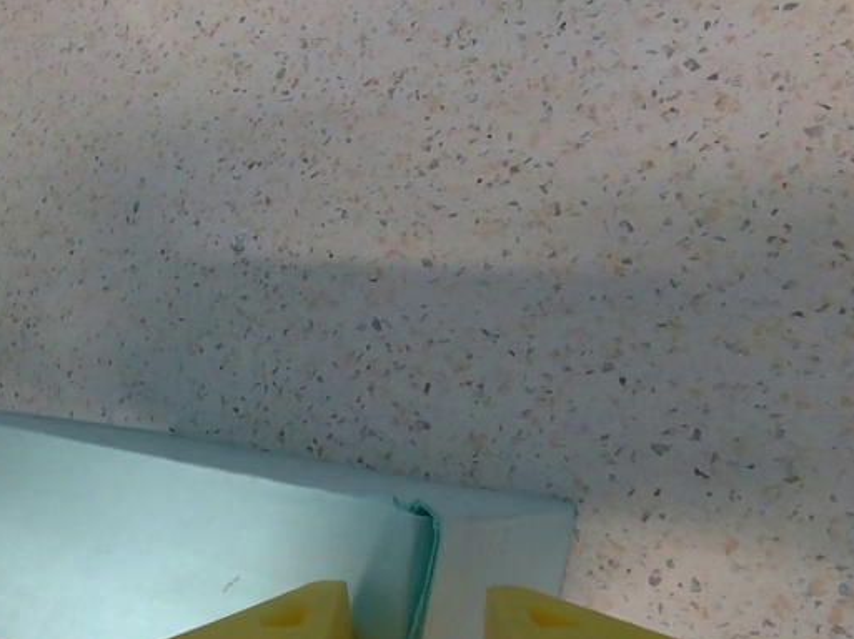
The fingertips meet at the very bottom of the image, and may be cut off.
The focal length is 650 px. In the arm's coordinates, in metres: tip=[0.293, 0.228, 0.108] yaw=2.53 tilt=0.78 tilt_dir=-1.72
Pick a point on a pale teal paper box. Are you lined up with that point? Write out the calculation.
Pale teal paper box: pixel (79, 543)
Going straight down, the gripper lands at: (418, 618)
Gap right in the image ≈ -0.068 m
Gap up in the image ≈ 0.011 m
Image right, in the arm's axes = (cos(yaw), sin(yaw)) = (cos(2.53), sin(2.53)) = (-0.819, 0.574)
Image up, in the arm's axes = (-sin(yaw), cos(yaw)) = (-0.574, -0.819)
Move = gap right × image right + gap up × image up = -0.068 × (-0.819, 0.574) + 0.011 × (-0.574, -0.819) = (0.049, -0.048) m
Target = tip + move = (0.293, 0.228) + (0.049, -0.048) = (0.342, 0.180) m
Distance to move = √(0.049² + (-0.048)²) = 0.069 m
Lined up (within 0.02 m)? 0.069 ≥ 0.02, so no
